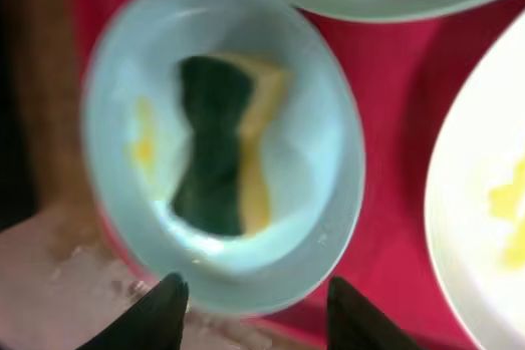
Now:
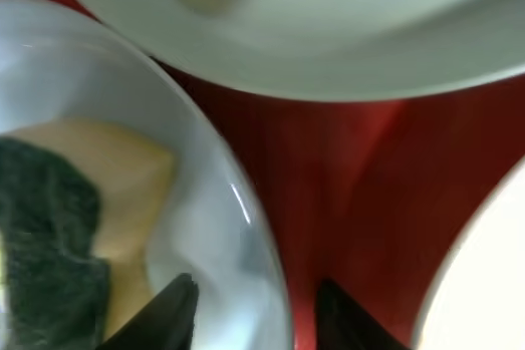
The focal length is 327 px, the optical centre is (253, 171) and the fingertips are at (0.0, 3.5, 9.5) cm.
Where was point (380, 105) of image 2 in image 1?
[426, 23]
